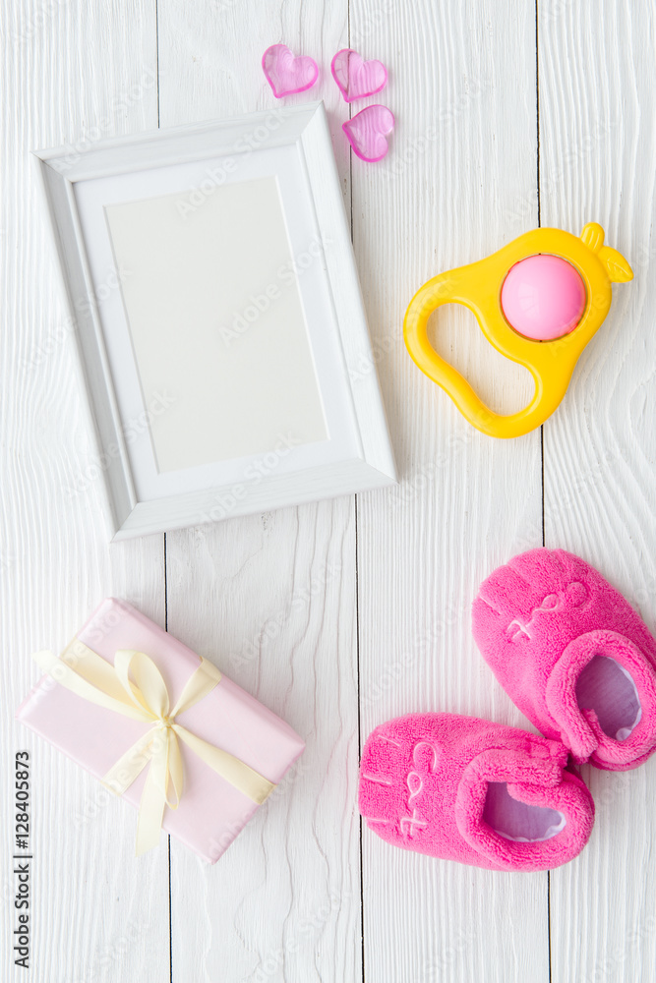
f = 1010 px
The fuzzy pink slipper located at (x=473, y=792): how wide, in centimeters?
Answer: 6.8
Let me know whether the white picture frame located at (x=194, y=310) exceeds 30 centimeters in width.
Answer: no
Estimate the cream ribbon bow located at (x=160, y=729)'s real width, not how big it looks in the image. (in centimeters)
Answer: 7.5
